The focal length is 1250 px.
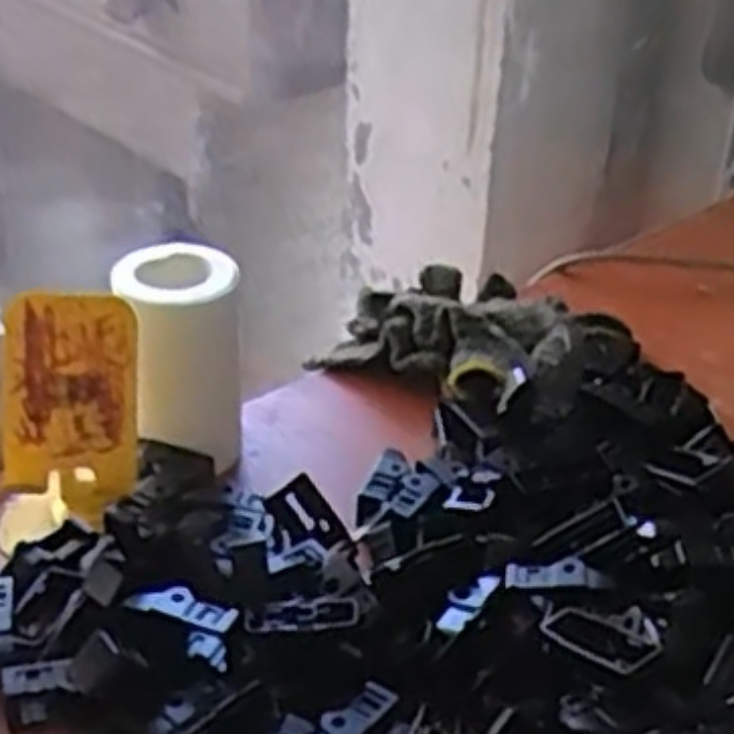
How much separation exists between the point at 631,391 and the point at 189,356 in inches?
9.65

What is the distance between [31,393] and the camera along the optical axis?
1.886 ft

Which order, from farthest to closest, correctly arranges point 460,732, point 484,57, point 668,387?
point 484,57, point 668,387, point 460,732

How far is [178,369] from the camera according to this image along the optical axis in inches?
25.32

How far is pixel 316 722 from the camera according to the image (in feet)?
1.641

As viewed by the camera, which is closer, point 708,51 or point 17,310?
point 17,310

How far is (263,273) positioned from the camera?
1.716m

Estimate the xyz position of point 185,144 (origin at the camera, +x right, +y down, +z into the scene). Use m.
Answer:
(-0.220, -0.267, 1.547)

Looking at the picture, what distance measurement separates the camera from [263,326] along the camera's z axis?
176.8 cm

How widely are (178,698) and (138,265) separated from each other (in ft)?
0.777

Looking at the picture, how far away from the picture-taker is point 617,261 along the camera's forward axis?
89.3 centimetres

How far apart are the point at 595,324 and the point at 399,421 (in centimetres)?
15.5

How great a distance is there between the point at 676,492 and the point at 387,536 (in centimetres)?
14.5

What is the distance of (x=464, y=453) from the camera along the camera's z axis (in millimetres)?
679

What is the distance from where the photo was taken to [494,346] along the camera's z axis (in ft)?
2.388

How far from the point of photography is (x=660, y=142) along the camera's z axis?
4.007 ft

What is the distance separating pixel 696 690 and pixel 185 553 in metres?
0.239

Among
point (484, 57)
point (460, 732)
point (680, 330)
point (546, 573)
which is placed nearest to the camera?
point (460, 732)

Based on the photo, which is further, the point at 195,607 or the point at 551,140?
the point at 551,140

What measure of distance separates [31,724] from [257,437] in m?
0.236

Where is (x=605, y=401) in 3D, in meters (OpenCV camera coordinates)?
(0.130, 0.019, 0.679)

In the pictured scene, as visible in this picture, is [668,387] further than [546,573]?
Yes

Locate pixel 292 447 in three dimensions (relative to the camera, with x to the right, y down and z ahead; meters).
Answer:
(-0.043, 0.046, 0.712)
